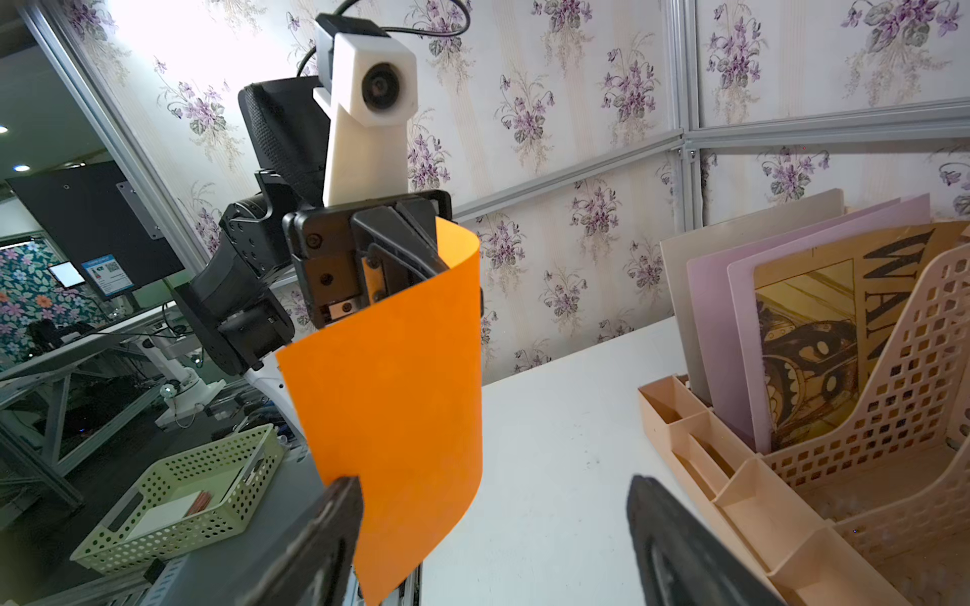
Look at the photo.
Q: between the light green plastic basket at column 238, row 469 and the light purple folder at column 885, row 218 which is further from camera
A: light green plastic basket
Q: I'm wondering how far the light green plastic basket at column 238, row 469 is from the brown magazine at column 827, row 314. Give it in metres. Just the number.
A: 1.13
